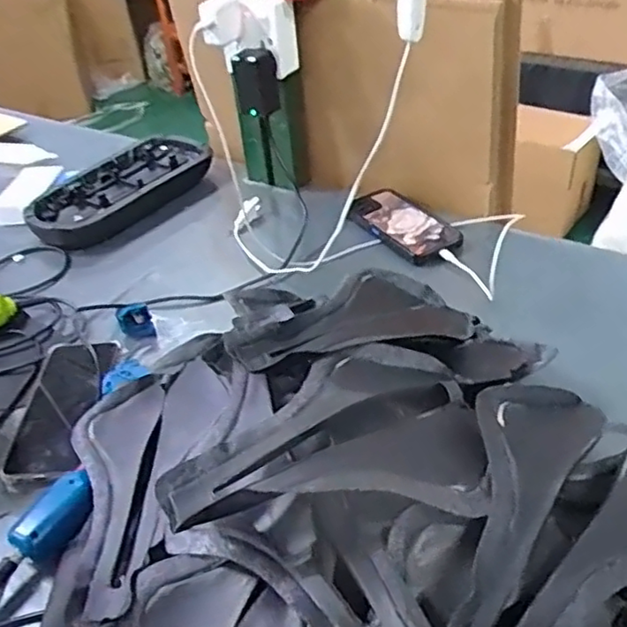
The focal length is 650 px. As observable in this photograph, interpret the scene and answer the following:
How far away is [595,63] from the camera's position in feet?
6.621

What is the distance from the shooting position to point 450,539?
40.6cm

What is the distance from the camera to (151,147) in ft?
3.366

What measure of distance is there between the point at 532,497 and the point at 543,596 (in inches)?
2.40

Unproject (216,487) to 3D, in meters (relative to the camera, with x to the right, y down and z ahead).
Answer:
(-0.060, 0.109, 0.407)

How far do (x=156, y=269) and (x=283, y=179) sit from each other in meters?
0.242

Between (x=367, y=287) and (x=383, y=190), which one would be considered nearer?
(x=367, y=287)

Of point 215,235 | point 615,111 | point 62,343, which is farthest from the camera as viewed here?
point 615,111

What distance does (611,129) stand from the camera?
5.888 feet

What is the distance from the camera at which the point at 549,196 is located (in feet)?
6.172

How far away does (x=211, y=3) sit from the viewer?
0.724 metres

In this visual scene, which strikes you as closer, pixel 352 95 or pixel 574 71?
pixel 352 95

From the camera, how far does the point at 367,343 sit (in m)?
0.522

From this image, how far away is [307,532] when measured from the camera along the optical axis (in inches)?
15.78

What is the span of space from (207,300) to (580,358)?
0.413m

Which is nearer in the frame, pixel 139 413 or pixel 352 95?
pixel 139 413

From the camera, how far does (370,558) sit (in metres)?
0.389

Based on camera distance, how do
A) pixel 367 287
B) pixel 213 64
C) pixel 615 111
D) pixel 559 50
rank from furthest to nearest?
pixel 559 50 → pixel 615 111 → pixel 213 64 → pixel 367 287

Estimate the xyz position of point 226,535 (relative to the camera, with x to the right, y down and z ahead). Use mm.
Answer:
(-57, 146, 429)

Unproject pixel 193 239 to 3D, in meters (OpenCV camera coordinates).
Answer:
(-0.162, -0.100, 0.884)

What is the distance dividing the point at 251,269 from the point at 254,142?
220 mm

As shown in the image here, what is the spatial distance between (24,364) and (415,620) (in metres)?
0.520

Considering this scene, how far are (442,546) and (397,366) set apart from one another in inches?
5.74
